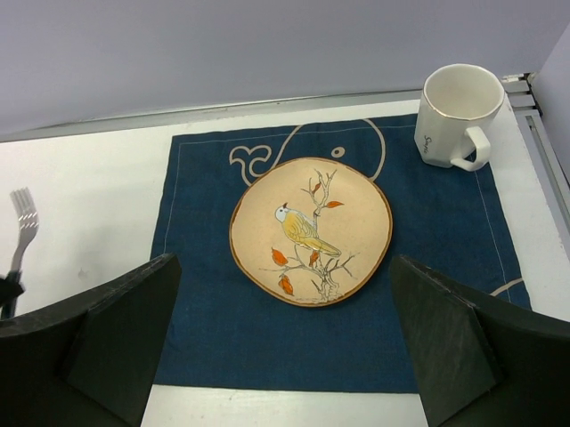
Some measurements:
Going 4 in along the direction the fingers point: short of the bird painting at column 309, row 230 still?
yes

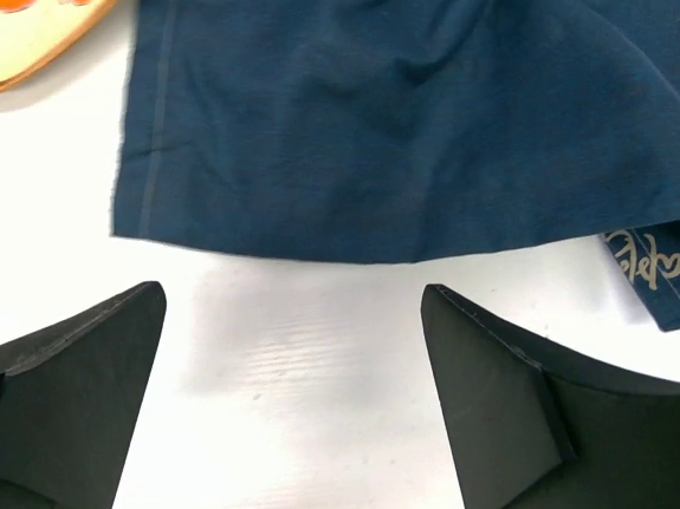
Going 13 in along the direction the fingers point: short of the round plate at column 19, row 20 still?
no

